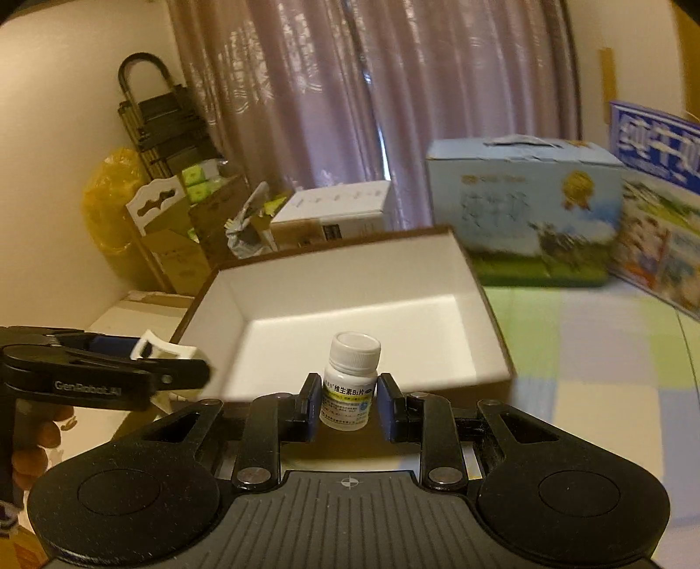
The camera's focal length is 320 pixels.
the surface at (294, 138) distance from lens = 144 cm
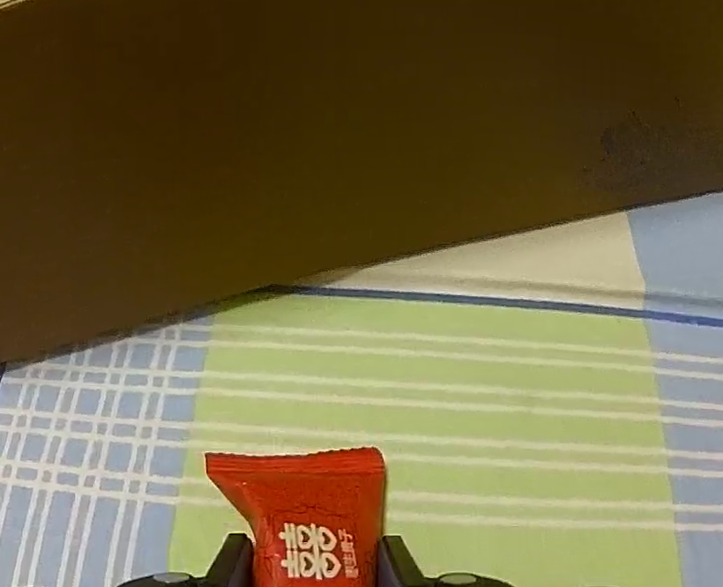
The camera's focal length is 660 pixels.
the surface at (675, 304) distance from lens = 22 cm
